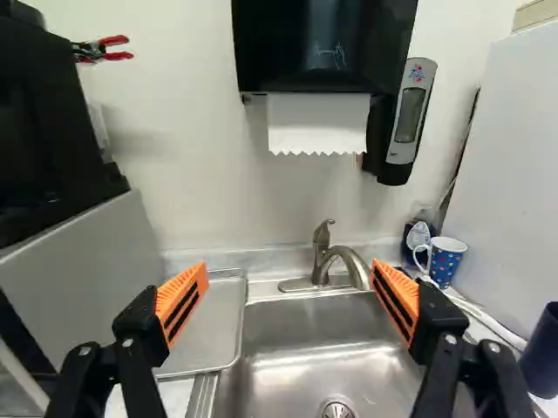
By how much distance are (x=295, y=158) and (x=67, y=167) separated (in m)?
0.49

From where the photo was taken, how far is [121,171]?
578 mm

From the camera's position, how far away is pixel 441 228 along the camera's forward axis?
0.69 m

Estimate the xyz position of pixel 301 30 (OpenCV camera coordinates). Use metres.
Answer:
(0.022, -0.290, 0.318)

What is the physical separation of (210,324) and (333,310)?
1.172 feet

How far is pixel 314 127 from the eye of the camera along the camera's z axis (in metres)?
0.41

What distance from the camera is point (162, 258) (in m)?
0.66

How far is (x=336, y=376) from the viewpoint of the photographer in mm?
604

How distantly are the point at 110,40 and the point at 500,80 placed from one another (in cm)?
86.3

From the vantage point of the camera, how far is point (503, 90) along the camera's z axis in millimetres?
481

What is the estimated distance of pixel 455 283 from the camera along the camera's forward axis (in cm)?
63.5

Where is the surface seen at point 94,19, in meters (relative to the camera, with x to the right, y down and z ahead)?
(-0.440, -0.452, 0.448)

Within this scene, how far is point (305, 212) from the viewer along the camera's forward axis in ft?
2.25

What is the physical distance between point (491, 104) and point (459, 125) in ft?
0.35

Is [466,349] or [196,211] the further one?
[196,211]

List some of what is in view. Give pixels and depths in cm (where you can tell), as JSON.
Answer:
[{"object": "tap", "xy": [325, 260], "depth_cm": 57.5}, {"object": "white cable", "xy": [480, 315]}, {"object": "dark tumbler", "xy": [541, 352]}, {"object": "sink", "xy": [306, 352], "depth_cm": 65.1}, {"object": "spotted blue cup", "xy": [447, 262], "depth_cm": 59.0}, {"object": "tray", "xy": [213, 327], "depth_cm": 54.5}]

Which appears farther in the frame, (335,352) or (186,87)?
(335,352)

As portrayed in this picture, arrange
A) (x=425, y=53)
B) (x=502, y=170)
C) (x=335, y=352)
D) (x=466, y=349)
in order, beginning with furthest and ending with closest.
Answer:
(x=335, y=352) > (x=425, y=53) > (x=502, y=170) > (x=466, y=349)
